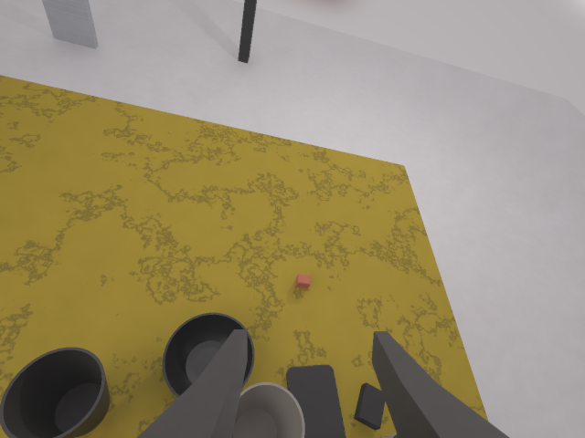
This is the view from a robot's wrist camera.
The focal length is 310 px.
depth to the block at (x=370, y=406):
0.44 metres.
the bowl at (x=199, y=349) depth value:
0.45 metres.
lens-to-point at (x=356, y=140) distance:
2.49 metres.
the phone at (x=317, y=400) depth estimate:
0.44 metres.
